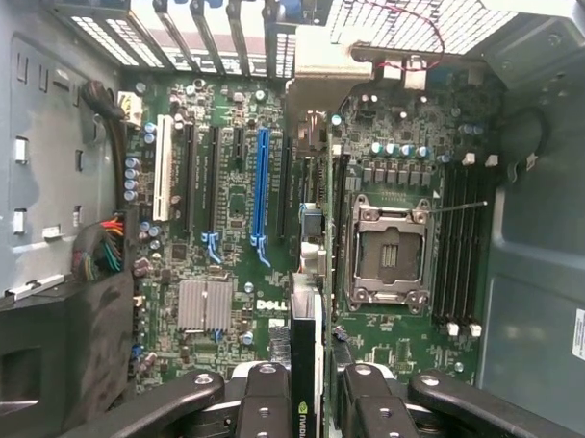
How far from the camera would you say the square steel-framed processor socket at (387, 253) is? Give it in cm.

33.2 cm

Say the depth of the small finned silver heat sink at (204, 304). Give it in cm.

32.1 cm

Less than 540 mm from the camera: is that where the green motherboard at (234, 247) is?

yes

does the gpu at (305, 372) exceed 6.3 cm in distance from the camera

yes

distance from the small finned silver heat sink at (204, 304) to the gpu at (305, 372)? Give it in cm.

21.5 cm

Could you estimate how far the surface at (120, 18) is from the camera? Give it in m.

0.219 m

